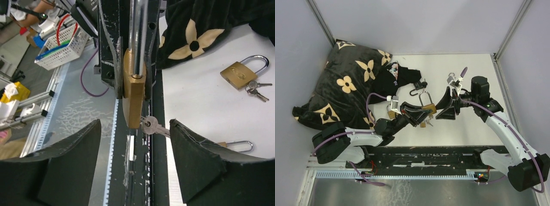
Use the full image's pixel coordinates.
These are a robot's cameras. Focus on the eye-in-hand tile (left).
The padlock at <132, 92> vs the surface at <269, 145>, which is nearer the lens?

the padlock at <132, 92>

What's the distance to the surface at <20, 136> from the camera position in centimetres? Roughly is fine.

83 cm

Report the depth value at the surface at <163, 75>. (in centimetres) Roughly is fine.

54 cm

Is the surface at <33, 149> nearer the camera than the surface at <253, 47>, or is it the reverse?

the surface at <253, 47>

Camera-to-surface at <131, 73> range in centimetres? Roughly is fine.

12 cm

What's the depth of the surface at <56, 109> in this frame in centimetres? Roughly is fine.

73 cm

